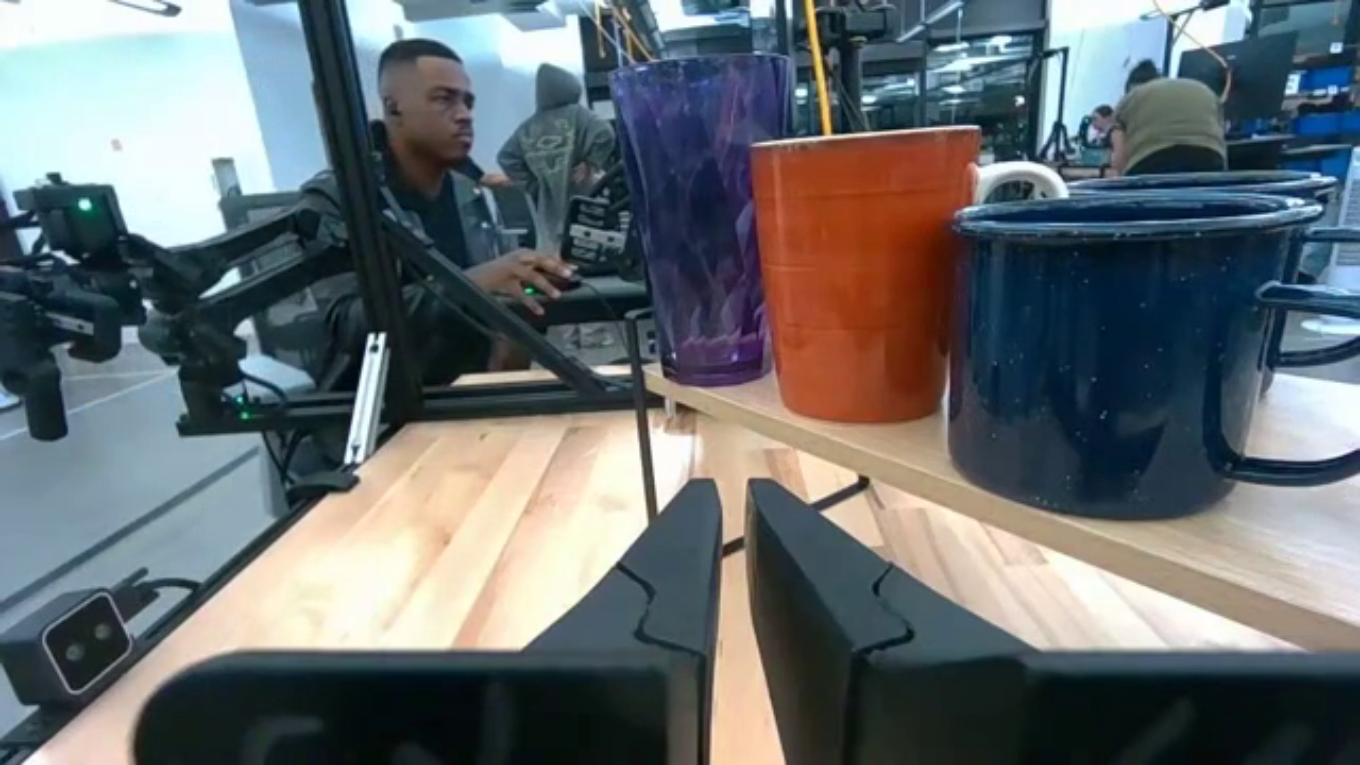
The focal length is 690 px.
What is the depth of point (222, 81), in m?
3.613
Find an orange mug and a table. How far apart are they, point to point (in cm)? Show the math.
Orange mug: at (861, 266), depth ≈ 27.1 cm
Table: at (489, 511), depth ≈ 56.8 cm
Gap across the image ≈ 27.2 cm
Depth gap = 56.8 − 27.1 = 29.7 cm
Distance = √(gap across the image² + depth gap²) = √(27.2² + 29.7²) = 40.3 cm
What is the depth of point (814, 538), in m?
0.084
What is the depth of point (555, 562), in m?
0.485
